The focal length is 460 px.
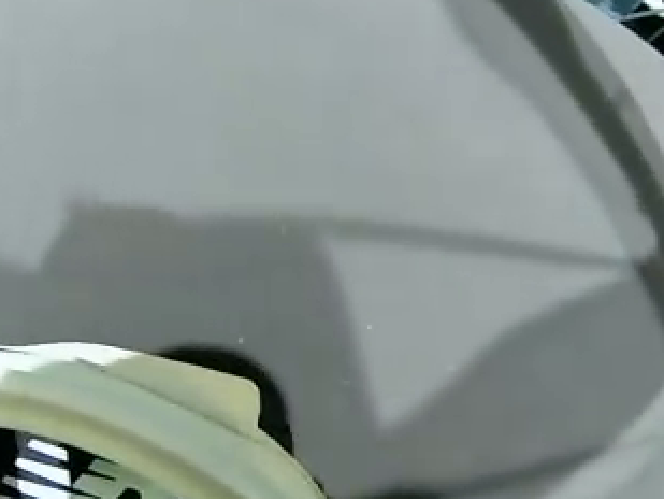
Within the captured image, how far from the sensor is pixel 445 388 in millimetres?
207

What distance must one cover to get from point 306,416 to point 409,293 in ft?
0.243

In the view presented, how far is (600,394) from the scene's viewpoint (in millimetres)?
248

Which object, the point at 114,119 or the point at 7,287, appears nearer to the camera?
the point at 7,287

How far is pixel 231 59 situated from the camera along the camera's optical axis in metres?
0.205

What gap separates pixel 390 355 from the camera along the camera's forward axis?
20.0cm

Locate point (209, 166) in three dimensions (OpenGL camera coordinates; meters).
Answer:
(-0.052, 0.037, -0.190)

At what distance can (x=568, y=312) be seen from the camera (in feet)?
0.814

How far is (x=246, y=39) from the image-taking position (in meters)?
0.210

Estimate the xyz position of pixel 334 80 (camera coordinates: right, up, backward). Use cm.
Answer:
(0.0, 8.7, -22.2)

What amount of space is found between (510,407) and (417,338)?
0.070 metres

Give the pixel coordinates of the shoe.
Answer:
(5, 476)

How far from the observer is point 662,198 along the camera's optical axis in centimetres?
32.5

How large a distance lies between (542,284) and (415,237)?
88 mm

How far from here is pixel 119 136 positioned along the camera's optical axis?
0.179m

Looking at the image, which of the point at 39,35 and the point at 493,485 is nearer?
the point at 39,35

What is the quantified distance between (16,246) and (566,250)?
11.46 inches

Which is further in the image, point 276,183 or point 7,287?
point 276,183
